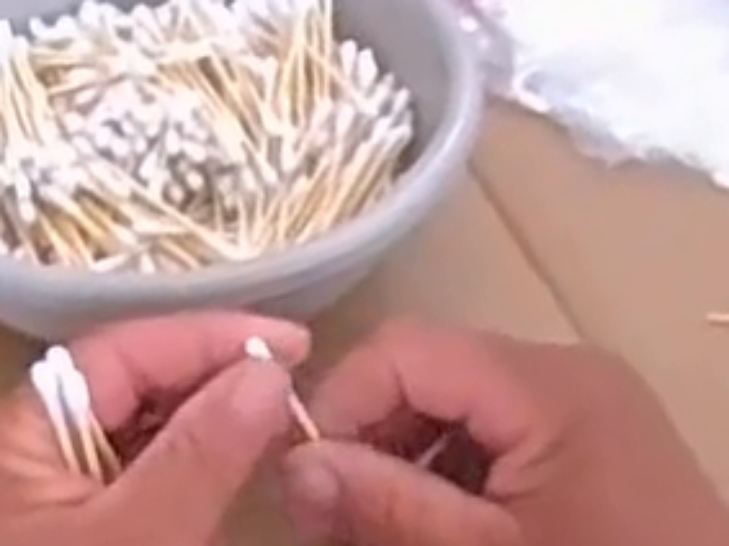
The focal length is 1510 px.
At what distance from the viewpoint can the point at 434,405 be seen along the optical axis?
36.7cm

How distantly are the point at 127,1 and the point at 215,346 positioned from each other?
203 mm

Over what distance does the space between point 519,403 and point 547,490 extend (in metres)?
0.020

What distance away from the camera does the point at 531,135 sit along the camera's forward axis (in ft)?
1.747

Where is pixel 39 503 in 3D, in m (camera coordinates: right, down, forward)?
(-0.071, 0.050, 0.330)

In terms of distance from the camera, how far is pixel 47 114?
0.473 m

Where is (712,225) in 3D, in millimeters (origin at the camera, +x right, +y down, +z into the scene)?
(112, -16, 509)

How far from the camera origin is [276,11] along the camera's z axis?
51.0 cm

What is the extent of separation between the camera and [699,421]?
0.486 metres

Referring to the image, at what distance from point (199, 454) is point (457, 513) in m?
0.062

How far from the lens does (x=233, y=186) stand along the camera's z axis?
0.475 metres

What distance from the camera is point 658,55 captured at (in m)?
0.566

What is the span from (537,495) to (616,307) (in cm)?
15.4

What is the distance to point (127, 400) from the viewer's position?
1.162ft

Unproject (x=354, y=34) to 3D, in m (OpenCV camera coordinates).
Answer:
(-0.003, -0.080, 0.505)

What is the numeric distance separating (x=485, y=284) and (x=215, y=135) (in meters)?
0.097

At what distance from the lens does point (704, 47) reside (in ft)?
1.866
